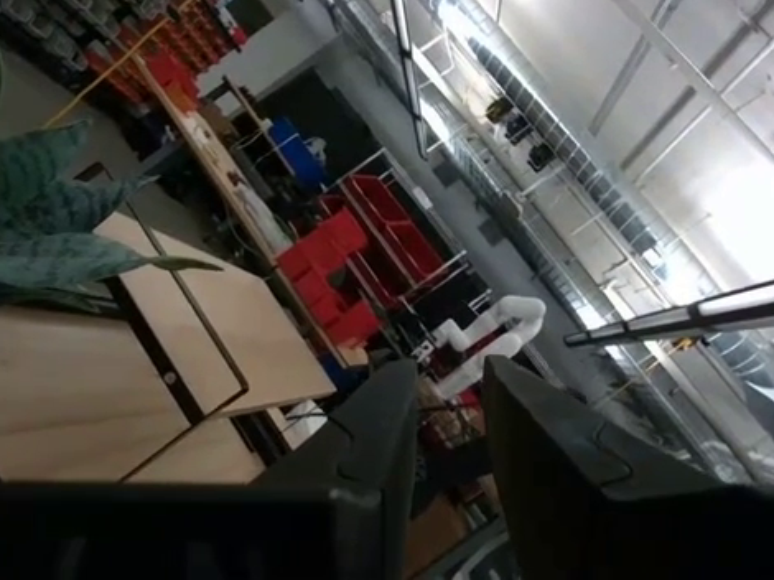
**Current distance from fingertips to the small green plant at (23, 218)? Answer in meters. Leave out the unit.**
0.29

